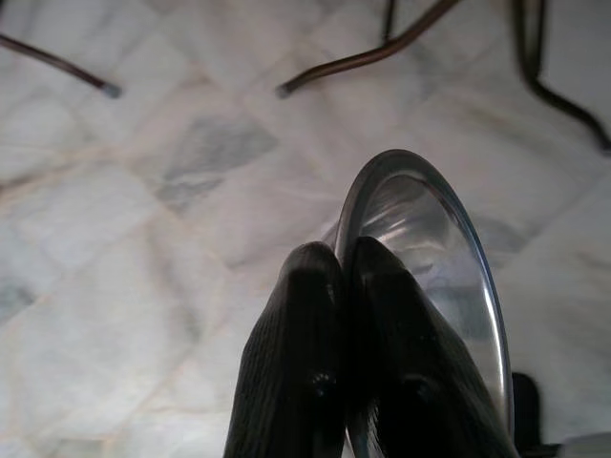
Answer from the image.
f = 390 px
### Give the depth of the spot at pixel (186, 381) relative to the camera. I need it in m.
0.685

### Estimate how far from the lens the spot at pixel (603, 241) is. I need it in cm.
78.4

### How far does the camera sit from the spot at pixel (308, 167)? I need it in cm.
78.7

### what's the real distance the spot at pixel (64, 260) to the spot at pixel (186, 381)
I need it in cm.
36.3

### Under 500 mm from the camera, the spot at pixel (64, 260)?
No

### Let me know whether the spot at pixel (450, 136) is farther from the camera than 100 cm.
No

